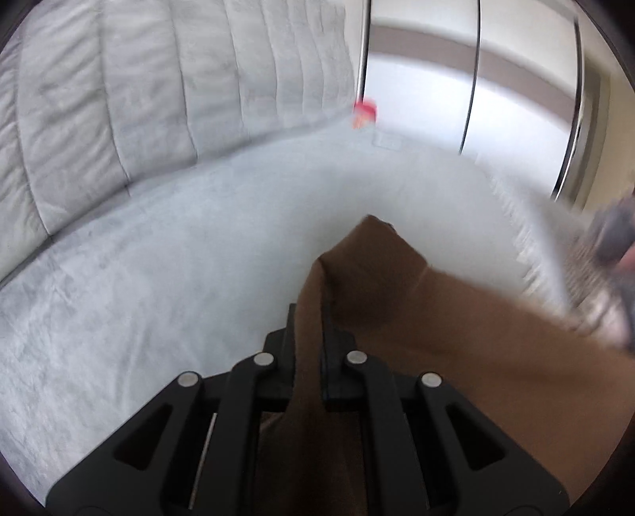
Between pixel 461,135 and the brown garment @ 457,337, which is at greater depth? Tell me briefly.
It's pixel 461,135.
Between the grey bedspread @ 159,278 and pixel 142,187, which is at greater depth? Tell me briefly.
It's pixel 142,187.
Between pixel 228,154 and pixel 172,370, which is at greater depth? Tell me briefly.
It's pixel 228,154.
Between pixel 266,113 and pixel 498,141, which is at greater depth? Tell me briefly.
It's pixel 498,141.
